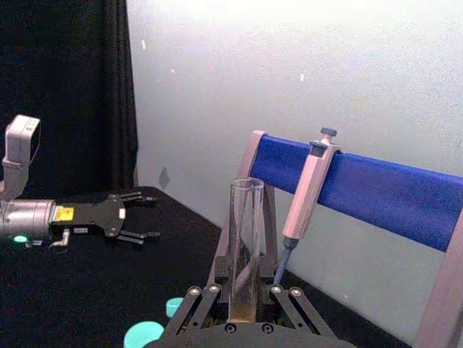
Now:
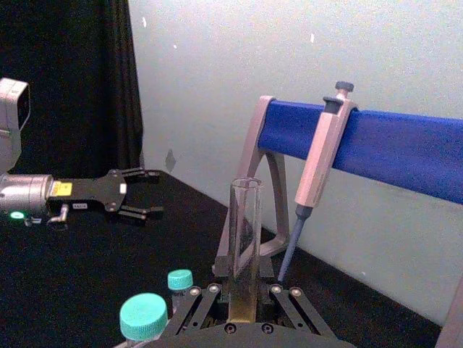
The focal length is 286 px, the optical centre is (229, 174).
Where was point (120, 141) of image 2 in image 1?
[115, 157]
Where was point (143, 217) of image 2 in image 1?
[141, 242]
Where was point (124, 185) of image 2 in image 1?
[123, 210]
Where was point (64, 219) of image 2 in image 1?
[65, 243]
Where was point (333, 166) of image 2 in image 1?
[318, 201]
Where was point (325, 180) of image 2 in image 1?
[310, 213]
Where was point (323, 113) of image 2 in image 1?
[309, 155]
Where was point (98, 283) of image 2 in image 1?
[94, 304]
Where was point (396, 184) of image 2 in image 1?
[372, 222]
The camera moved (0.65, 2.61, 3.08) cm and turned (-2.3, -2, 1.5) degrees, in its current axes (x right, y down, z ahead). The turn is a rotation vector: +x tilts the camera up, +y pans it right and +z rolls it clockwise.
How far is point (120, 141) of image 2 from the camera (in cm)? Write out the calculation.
In image 1: (115, 157)
Lens distortion: small
With the camera's turn undone = (115, 157) rotated by (2.3, 2, -1.5) degrees = (126, 149)
Disparity in y = 149 - 141 = 8 px, too small to triangulate
Estimated depth ≈ 98.4 cm
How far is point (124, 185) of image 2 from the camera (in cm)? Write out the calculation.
In image 1: (123, 210)
Lens distortion: small
With the camera's turn undone = (123, 210) rotated by (2.3, 2, -1.5) degrees = (135, 201)
Disparity in y = 201 - 185 = 16 px
Pixels from centre = 201 - 174 = 27 px
Depth = (focal length * move down - pixels from centre * move ahead) / disparity = (286 * 2.61 - 27 * 3.08) / 16 = (746.46 - 83.16) / 16 = 663.3 / 16 = 41.5 cm
